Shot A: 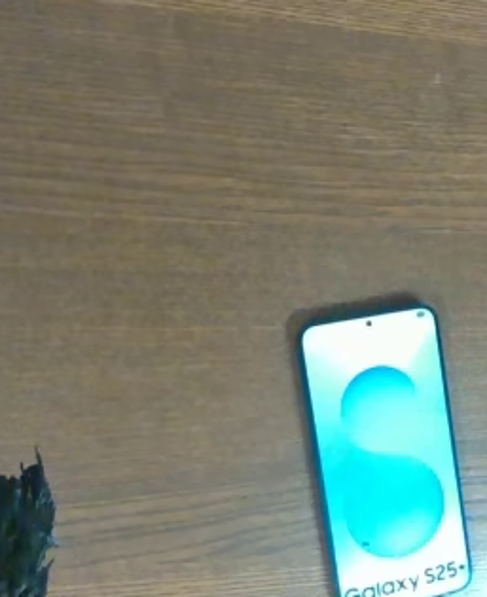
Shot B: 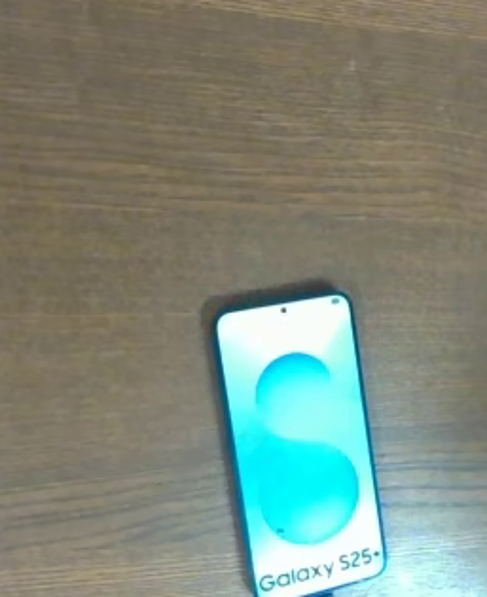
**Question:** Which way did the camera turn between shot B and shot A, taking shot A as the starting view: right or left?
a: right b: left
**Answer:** a: right

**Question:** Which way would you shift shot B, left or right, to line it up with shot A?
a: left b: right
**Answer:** b: right

